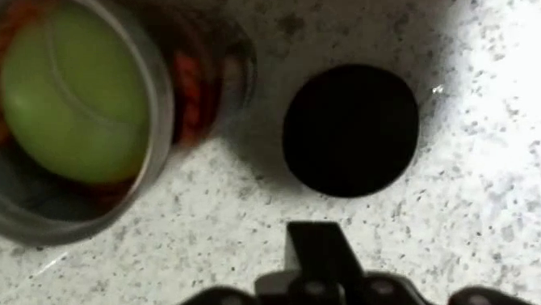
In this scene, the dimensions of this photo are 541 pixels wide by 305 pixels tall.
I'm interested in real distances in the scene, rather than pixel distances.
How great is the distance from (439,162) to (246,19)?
0.466 ft

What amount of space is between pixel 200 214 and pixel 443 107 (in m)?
0.16

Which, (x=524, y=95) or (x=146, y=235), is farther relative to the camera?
(x=146, y=235)

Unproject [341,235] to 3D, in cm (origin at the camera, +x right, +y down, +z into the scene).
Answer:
(1.8, 2.2, 15.9)

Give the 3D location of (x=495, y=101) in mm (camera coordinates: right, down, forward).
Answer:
(125, -28, 352)

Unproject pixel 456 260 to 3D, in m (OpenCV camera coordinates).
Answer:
(0.112, 0.066, 0.372)

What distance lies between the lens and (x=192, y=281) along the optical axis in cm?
39.9

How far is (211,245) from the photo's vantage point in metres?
0.39

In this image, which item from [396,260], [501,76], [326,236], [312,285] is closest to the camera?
[312,285]

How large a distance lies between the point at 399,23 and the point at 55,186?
0.23m

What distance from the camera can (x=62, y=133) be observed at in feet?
0.61

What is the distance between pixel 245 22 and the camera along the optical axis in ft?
1.19

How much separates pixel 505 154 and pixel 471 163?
0.02 m

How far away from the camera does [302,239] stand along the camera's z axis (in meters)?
0.15

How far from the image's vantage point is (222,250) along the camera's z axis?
391mm

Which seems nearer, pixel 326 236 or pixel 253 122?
pixel 326 236

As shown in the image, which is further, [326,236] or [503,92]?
[503,92]

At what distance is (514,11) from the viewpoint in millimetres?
342

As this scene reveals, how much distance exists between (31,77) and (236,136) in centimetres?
19.9

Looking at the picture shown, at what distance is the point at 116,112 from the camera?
0.592 ft

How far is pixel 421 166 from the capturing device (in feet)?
1.20

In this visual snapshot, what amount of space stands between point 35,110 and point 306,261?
104 mm

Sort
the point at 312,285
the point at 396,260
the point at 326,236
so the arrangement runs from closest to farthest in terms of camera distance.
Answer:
the point at 312,285 → the point at 326,236 → the point at 396,260
